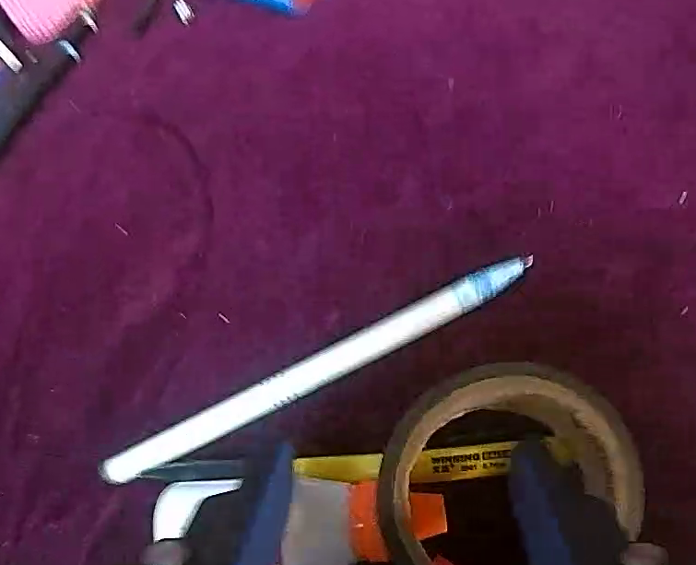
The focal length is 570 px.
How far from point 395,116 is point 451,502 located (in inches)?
5.73

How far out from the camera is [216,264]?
20.2 cm

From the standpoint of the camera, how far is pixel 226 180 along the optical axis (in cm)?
22.4

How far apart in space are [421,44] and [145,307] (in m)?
0.161

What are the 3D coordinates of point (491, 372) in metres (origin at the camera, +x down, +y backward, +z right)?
(0.020, -0.122, 0.032)

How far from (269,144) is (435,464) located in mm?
148

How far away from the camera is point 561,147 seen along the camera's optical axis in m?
0.187

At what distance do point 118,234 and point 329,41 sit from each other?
13.3cm

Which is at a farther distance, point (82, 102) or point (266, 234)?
point (82, 102)

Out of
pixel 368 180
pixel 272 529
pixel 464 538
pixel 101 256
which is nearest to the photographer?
pixel 272 529

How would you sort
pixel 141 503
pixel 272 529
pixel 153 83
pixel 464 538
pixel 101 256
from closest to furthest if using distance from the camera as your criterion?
pixel 272 529, pixel 464 538, pixel 141 503, pixel 101 256, pixel 153 83

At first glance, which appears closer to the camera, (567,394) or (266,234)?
(567,394)

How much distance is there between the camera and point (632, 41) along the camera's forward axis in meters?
0.205

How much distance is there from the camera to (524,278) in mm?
165

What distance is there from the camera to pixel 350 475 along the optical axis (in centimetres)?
14.1

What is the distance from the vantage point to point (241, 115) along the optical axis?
0.798ft

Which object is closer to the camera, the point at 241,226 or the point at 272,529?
the point at 272,529

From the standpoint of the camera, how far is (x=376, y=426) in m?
0.155

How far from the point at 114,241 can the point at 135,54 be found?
14.9 centimetres

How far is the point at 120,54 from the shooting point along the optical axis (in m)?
0.315

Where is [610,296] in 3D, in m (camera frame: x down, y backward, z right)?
(0.004, -0.154, 0.077)

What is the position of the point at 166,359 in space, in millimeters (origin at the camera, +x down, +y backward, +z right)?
(26, -188, -63)

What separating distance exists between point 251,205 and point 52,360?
0.334 feet
